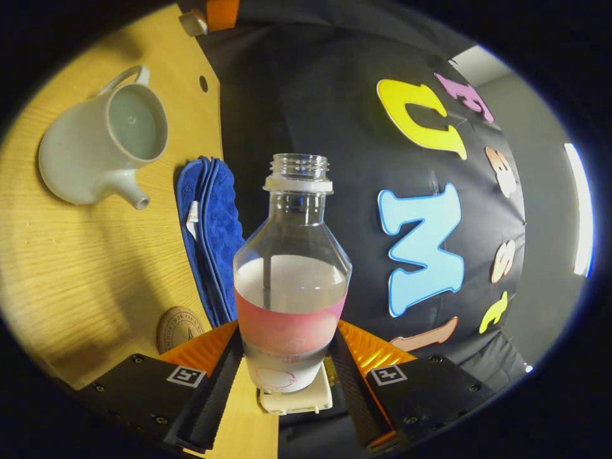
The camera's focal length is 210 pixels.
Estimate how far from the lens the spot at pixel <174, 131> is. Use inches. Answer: 8.2 in
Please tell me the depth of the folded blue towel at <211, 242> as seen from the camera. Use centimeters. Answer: 23.2 cm
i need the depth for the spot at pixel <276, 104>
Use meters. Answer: 0.412 m
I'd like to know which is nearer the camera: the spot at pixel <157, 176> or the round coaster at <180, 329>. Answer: the round coaster at <180, 329>
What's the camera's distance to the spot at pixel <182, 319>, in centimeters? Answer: 15.1 cm
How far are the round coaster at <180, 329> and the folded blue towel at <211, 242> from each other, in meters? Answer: 0.126 m
